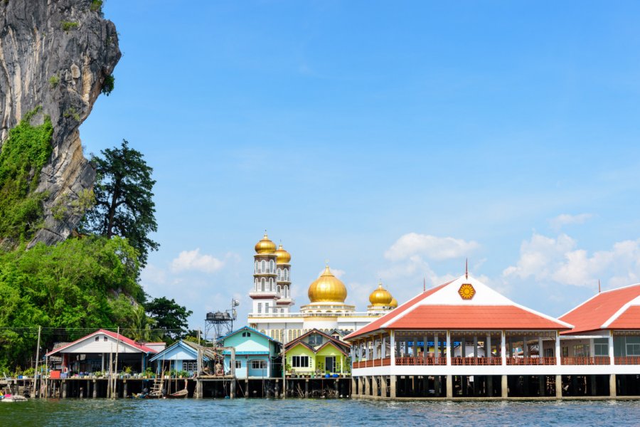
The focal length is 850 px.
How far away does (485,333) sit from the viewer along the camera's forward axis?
50312mm

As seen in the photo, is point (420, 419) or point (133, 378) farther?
point (133, 378)

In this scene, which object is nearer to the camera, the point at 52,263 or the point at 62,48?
the point at 52,263

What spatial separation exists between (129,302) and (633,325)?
38174 millimetres

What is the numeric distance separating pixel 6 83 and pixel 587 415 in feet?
178

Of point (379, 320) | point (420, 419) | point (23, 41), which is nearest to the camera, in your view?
point (420, 419)

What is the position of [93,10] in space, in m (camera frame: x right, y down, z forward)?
(-20.12, -18.03, 75.94)

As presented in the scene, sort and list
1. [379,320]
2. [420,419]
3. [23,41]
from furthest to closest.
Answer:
1. [23,41]
2. [379,320]
3. [420,419]

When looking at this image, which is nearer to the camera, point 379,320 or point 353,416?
point 353,416

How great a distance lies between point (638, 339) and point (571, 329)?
21.1 ft

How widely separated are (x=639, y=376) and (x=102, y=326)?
122 feet

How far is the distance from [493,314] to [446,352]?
13.2ft

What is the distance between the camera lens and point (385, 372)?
4947cm

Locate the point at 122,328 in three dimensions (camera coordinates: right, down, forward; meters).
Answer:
(-15.26, 8.88, 66.12)

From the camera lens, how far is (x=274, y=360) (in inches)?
2576

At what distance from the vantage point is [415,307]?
5056 cm

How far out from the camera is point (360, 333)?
55.8m

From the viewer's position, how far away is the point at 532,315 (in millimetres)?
50281

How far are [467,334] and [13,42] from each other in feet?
152

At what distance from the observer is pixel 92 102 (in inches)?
3002

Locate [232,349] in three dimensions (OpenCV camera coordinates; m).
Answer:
(-6.02, 9.41, 59.09)

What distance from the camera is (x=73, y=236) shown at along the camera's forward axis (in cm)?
7281

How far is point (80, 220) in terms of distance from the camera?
71812 millimetres
